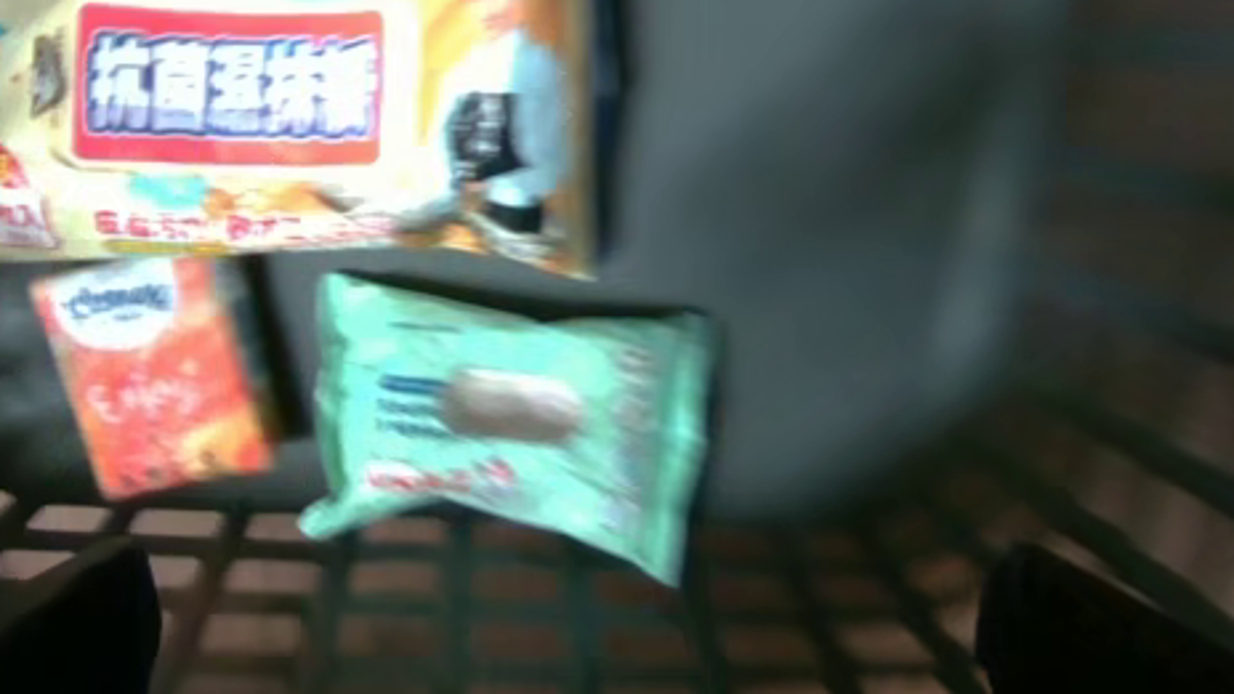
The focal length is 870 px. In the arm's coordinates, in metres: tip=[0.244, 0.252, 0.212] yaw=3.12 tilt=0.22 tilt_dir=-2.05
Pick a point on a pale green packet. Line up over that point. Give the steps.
Pale green packet: pixel (498, 413)
Going straight down, the gripper lands at: (504, 259)
Offset right in the image ≈ -0.002 m
Offset up in the image ≈ -0.046 m
Image right, in the arm's axes = (cos(yaw), sin(yaw)) = (cos(3.12), sin(3.12)) = (-1.000, 0.022)
Image up, in the arm's axes = (-sin(yaw), cos(yaw)) = (-0.022, -1.000)
Move = offset right × image right + offset up × image up = -0.002 × (-1.000, 0.022) + (-0.046) × (-0.022, -1.000) = (0.003, 0.046) m
Target = tip + move = (0.244, 0.252) + (0.003, 0.046) = (0.247, 0.298) m
Distance to move = √(0.003² + 0.046²) = 0.046 m
Already lined up (within 0.02 m)? 0.046 ≥ 0.02, so no
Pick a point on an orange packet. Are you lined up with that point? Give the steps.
Orange packet: pixel (158, 360)
Going straight down, the gripper lands at: (504, 259)
Offset right in the image ≈ -0.103 m
Offset up in the image ≈ -0.031 m
Image right, in the arm's axes = (cos(yaw), sin(yaw)) = (cos(3.12), sin(3.12)) = (-1.000, 0.022)
Image up, in the arm's axes = (-sin(yaw), cos(yaw)) = (-0.022, -1.000)
Move = offset right × image right + offset up × image up = -0.103 × (-1.000, 0.022) + (-0.031) × (-0.022, -1.000) = (0.104, 0.029) m
Target = tip + move = (0.244, 0.252) + (0.104, 0.029) = (0.348, 0.281) m
Distance to move = √(0.104² + 0.029²) = 0.108 m
Lined up (within 0.02 m)? 0.108 ≥ 0.02, so no
